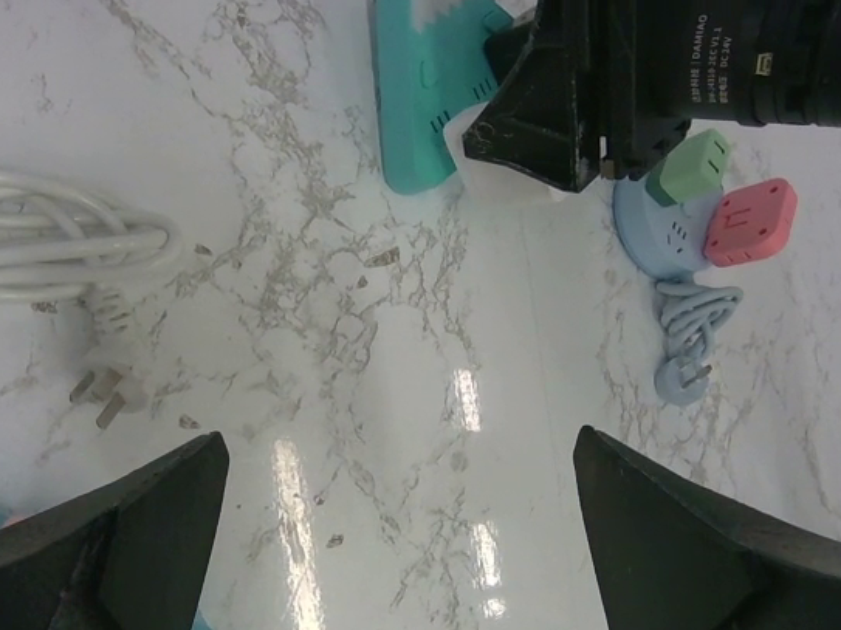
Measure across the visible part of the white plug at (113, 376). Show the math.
True size ≈ 6.0 cm
Endpoints: (105, 427), (126, 298)
Size in the image = sqrt((126 - 105)^2 + (427 - 298)^2) = 131 px
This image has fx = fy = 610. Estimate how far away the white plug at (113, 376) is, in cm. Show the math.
Distance from the camera = focal length * true size / size in the image = 610 * 6.0 / 131 = 27.9 cm
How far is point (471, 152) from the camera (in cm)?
31.6
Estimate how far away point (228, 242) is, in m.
0.324
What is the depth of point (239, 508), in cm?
31.6
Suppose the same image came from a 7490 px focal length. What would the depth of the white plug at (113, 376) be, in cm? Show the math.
Distance from the camera = focal length * true size / size in the image = 7490 * 6.0 / 131 = 343.1 cm
